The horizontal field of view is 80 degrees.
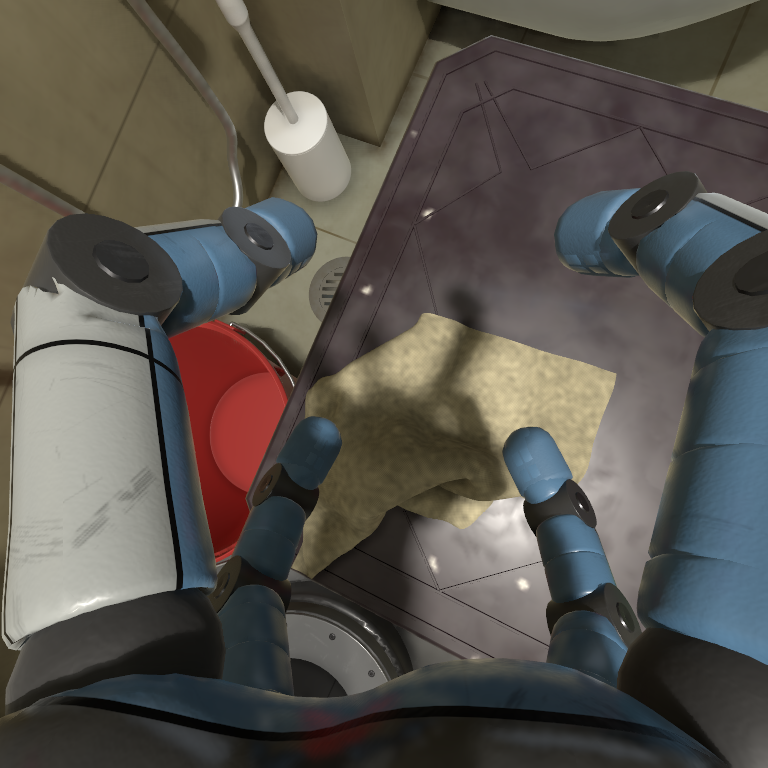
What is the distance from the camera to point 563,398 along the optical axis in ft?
0.929

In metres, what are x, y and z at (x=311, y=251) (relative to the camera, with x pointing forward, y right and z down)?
(0.113, -0.018, -0.033)

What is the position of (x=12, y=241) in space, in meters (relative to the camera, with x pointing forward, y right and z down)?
(0.429, -0.350, -0.134)

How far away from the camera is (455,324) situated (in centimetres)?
29.2

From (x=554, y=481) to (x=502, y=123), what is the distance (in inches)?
10.49

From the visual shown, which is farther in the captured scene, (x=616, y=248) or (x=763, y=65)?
(x=763, y=65)

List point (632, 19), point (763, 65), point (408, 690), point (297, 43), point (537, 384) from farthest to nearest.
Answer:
point (763, 65) > point (297, 43) > point (632, 19) > point (537, 384) > point (408, 690)

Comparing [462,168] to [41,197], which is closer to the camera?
[462,168]

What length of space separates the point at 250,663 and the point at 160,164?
1.990 ft

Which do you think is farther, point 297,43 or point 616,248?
point 297,43

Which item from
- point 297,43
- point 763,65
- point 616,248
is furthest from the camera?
point 763,65

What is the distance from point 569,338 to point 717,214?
231 millimetres

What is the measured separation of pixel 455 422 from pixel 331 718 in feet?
0.852

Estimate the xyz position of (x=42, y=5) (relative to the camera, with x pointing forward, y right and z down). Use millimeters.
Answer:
(376, -282, -313)

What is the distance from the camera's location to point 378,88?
67.0 centimetres

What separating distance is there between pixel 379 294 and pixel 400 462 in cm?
12.2

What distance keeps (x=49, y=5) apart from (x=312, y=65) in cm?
33.0

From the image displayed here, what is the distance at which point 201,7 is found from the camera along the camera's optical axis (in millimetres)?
516

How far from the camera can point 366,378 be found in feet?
0.936

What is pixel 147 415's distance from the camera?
0.053 metres

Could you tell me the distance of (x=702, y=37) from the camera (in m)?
0.698

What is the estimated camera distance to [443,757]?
1.01 inches

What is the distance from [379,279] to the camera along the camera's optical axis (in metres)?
0.314
